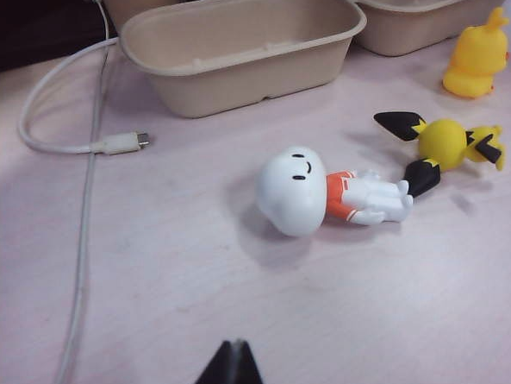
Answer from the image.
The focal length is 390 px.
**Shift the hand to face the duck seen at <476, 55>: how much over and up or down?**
Right by 154 millimeters / up by 31 millimeters.

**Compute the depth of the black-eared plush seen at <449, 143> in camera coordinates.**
About 235 millimeters.

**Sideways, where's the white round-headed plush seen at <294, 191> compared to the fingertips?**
Right by 18 millimeters.

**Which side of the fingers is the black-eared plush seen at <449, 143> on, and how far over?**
Right by 112 millimeters.

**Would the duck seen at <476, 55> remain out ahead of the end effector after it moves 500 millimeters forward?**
No.

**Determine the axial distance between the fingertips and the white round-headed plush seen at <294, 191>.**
About 110 millimeters.

